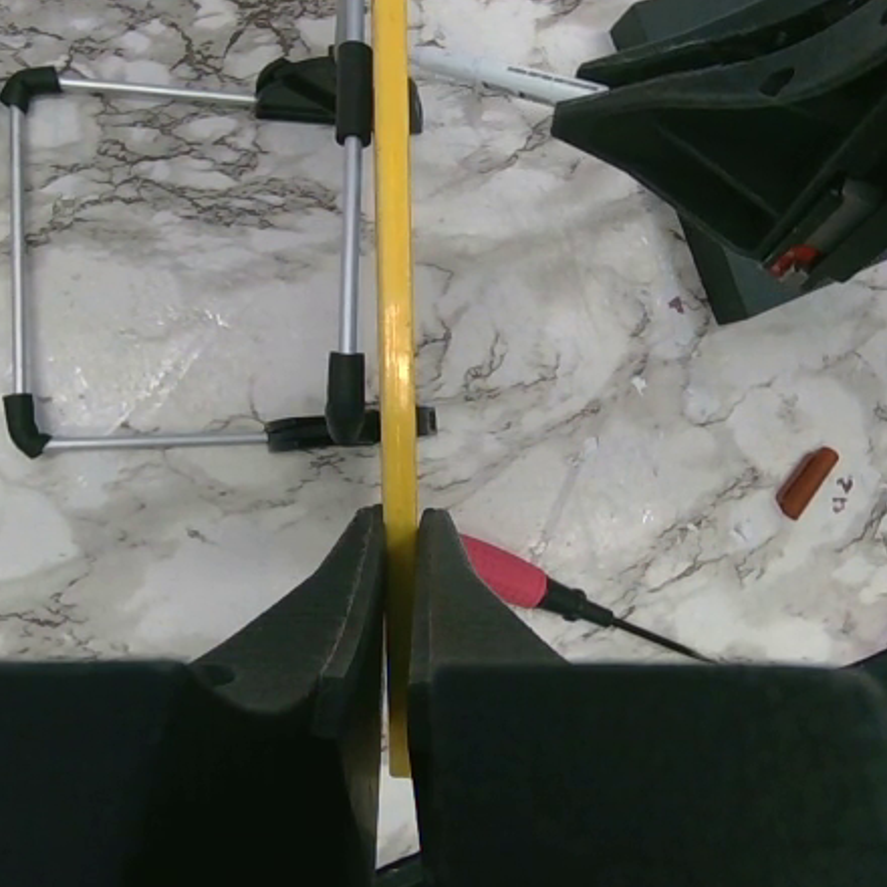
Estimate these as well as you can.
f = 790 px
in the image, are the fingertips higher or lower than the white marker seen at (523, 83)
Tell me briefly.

In the image, the fingertips appear lower than the white marker seen at (523, 83).

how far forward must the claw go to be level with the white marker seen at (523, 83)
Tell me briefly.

17 cm.

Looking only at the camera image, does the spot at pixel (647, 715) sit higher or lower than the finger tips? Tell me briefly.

The spot at pixel (647, 715) is lower in the camera image.

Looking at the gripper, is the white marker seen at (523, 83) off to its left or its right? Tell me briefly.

Looks like right.

